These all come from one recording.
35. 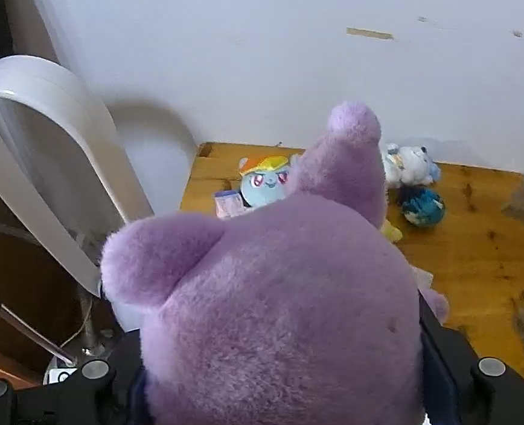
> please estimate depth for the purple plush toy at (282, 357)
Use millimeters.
75 mm
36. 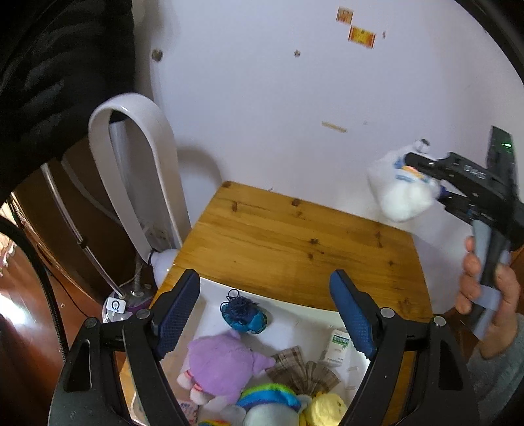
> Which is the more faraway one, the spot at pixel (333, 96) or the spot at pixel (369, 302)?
the spot at pixel (333, 96)
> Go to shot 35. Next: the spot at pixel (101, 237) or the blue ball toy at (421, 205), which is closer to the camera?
the blue ball toy at (421, 205)
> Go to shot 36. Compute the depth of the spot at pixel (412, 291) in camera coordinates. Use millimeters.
373 mm
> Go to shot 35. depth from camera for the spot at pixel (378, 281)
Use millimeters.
86 mm
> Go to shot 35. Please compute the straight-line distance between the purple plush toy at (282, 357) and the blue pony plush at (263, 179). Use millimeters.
401 mm
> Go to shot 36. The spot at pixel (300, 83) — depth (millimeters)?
350 mm
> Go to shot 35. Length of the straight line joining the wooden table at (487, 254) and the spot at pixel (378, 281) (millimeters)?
450 mm
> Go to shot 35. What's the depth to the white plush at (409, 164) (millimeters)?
488 mm
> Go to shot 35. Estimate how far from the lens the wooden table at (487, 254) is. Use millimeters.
437 mm
